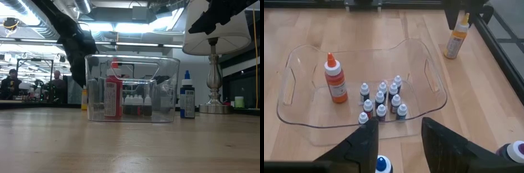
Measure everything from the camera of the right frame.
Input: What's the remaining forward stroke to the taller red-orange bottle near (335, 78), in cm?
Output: 22.7
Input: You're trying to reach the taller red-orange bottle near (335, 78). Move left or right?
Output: left
